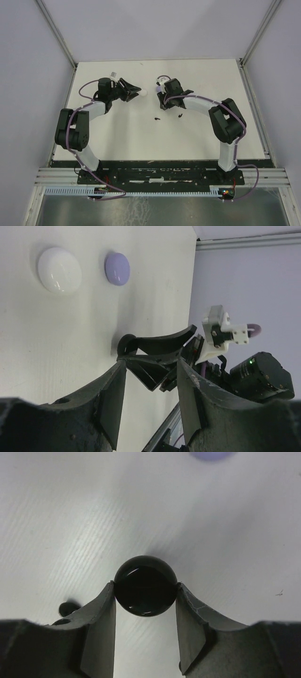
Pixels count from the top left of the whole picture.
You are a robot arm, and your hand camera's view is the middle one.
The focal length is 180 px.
Q: To center the gripper on the smaller puck seen at (118, 268), go left or right? Reply in plain English.
A: That's left.
Q: How far does the hand have to reach forward to get level with the smaller puck seen at (118, 268)? Reply in plain English.
A: Approx. 17.9 cm.
